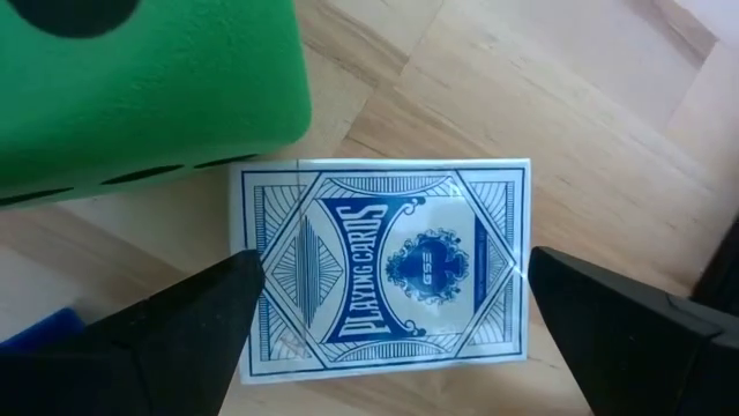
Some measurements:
finger-to-green dice at (140, 81) gap:
8.2 centimeters
